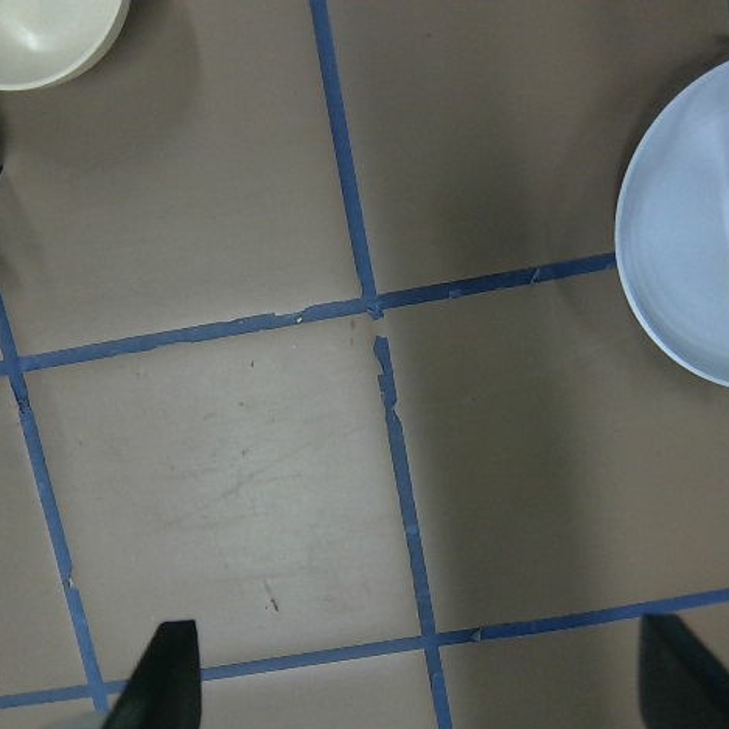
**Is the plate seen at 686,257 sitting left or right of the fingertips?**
right

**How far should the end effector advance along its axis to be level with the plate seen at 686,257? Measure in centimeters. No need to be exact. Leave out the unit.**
31

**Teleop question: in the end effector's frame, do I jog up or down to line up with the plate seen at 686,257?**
up

